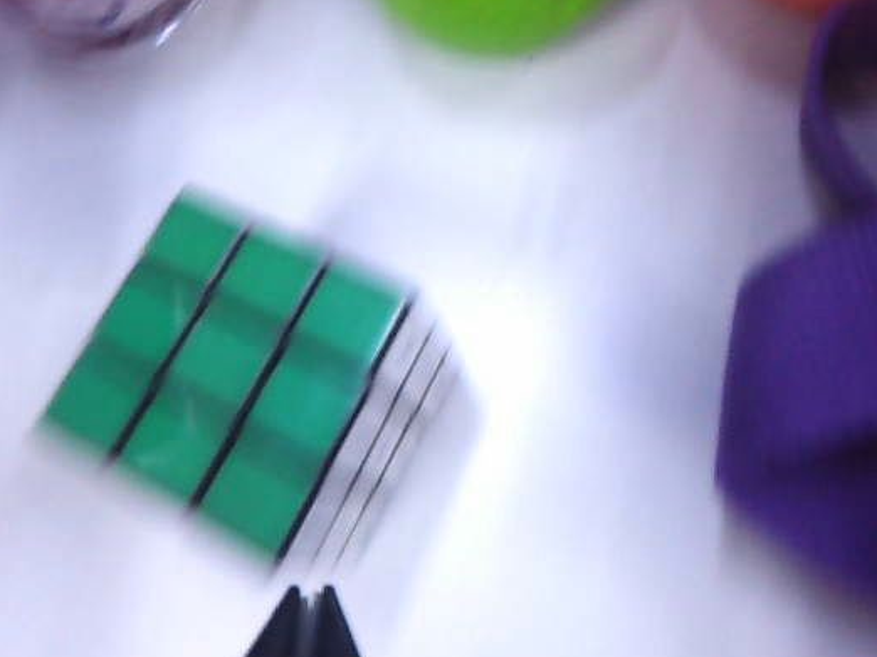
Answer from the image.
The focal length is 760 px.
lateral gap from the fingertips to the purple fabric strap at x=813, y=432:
Right by 7.8cm
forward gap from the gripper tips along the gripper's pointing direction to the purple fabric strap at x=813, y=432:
3.4cm
